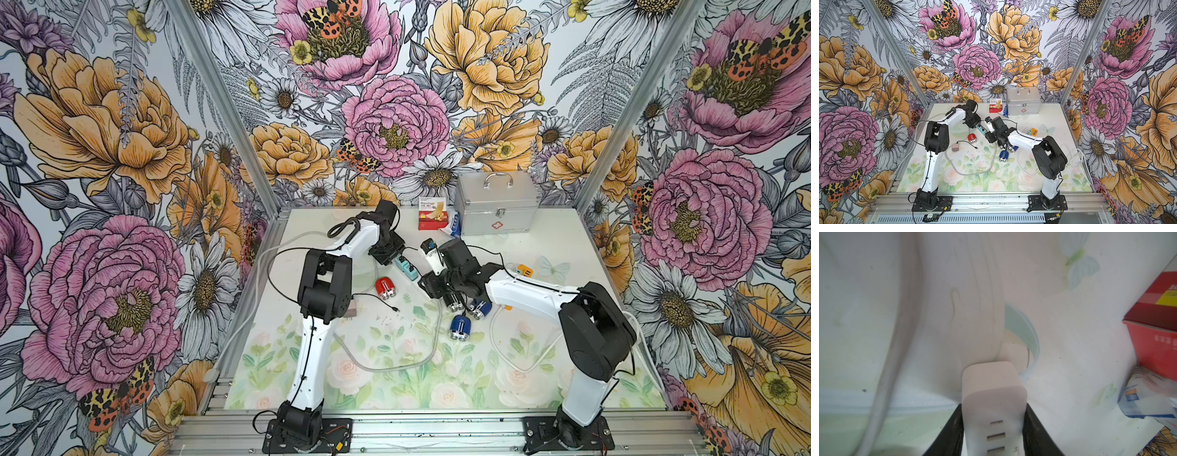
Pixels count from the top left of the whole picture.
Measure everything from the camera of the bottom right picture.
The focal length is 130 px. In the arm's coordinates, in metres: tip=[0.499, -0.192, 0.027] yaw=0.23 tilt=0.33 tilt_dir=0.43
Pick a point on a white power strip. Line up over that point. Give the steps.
White power strip: pixel (993, 383)
Going straight down, the gripper lands at: (994, 411)
Offset right in the image ≈ -0.003 m
Offset up in the image ≈ 0.034 m
Image right, in the arm's axes = (cos(yaw), sin(yaw)) = (cos(0.23), sin(0.23)) = (0.974, 0.228)
Image up, in the arm's axes = (-sin(yaw), cos(yaw)) = (-0.228, 0.974)
Move = offset right × image right + offset up × image up = -0.003 × (0.974, 0.228) + 0.034 × (-0.228, 0.974) = (-0.011, 0.032) m
Target = tip + move = (0.499, -0.192) + (-0.011, 0.032) = (0.488, -0.160) m
Length of the move = √((-0.011)² + 0.032²) = 0.034 m
Lined up already (within 0.02 m)? 0.034 ≥ 0.02, so no
